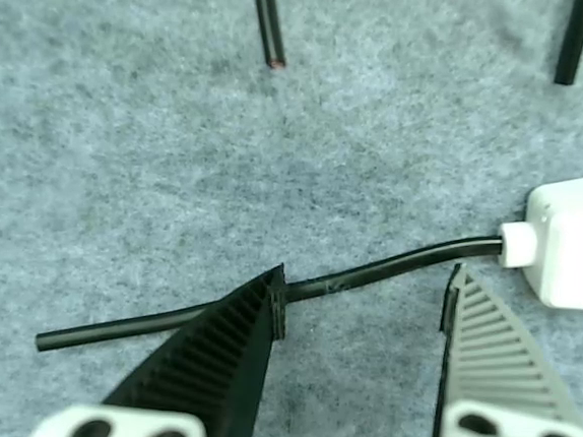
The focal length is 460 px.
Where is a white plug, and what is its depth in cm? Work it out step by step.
Pixel: (573, 243)
Edges: (566, 182), (566, 307)
Apparent size = 307 - 182 = 125 px
Real size ≈ 3.2 cm
Depth = focal length * real size / apparent size = 460 * 3.2 / 125 = 11.8 cm
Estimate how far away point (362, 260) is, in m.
0.133
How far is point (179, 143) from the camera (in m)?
0.120
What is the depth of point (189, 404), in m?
0.083
